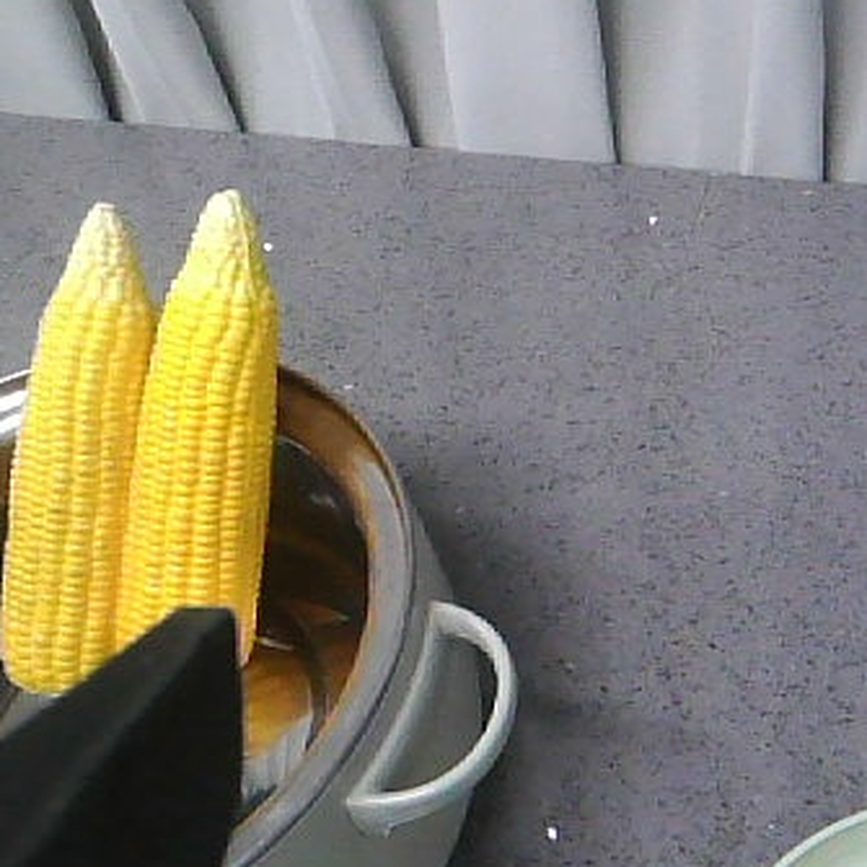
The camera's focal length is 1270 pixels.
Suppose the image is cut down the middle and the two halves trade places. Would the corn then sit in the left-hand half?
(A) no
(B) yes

(A) no

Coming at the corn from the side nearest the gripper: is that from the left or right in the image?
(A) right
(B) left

(A) right

